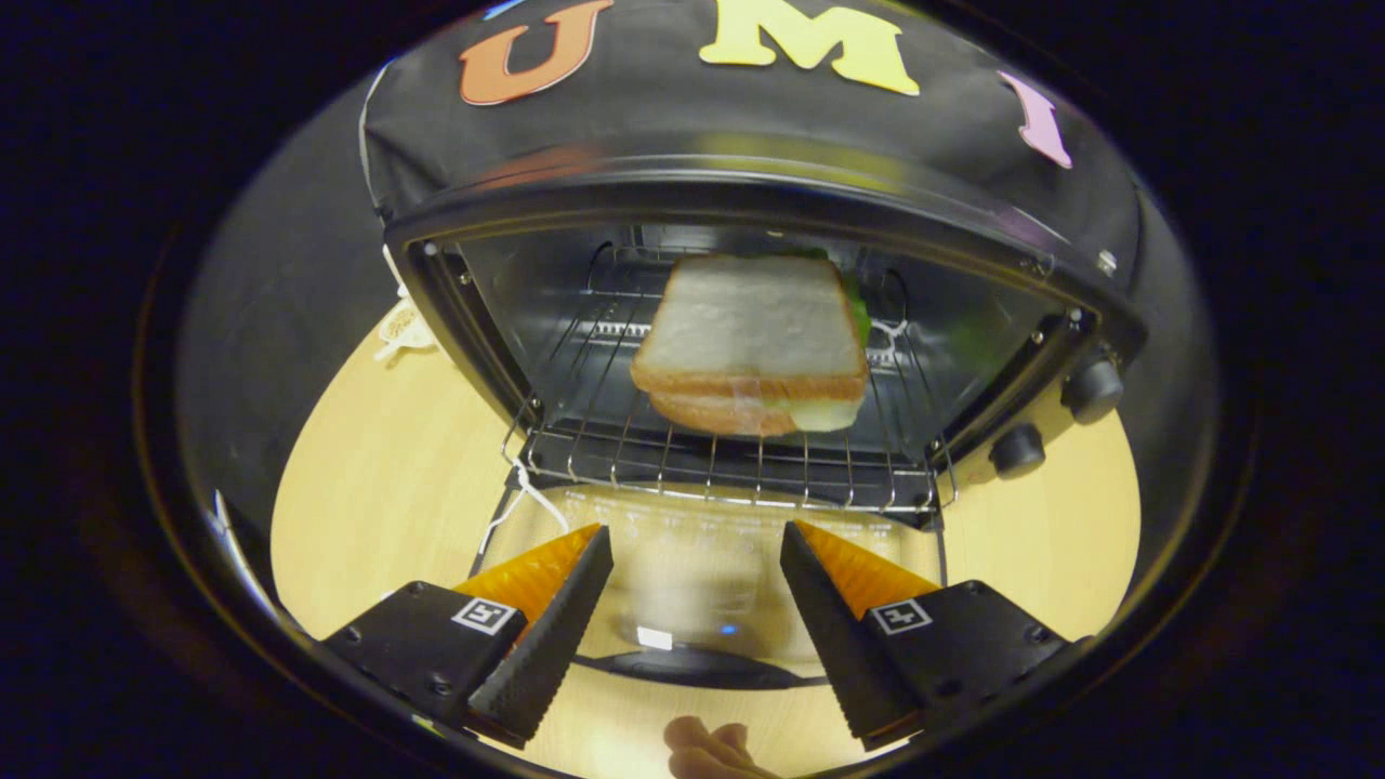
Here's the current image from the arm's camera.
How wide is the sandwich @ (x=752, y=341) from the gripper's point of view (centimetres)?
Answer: Just about 10 centimetres.
